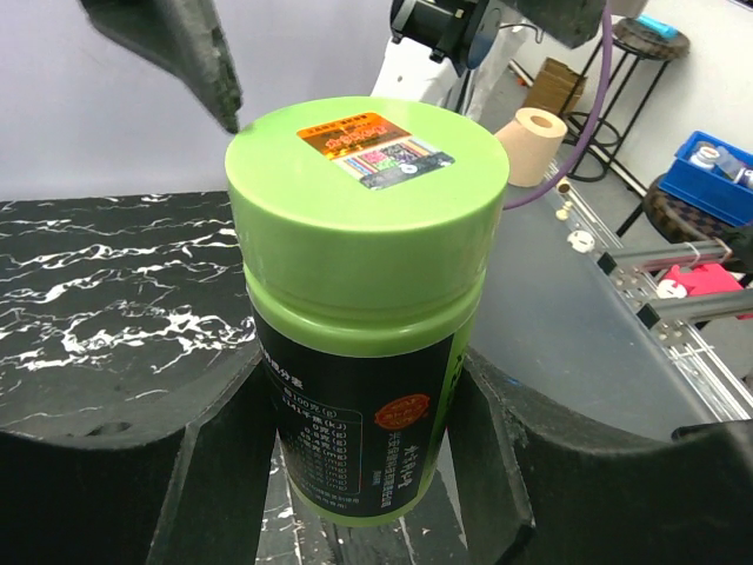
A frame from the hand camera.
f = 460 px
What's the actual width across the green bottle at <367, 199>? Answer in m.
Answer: 0.044 meters
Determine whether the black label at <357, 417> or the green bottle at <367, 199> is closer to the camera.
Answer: the green bottle
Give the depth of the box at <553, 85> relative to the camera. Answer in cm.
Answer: 257.9 centimeters
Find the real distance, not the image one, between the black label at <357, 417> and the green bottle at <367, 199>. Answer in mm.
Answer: 47 millimeters
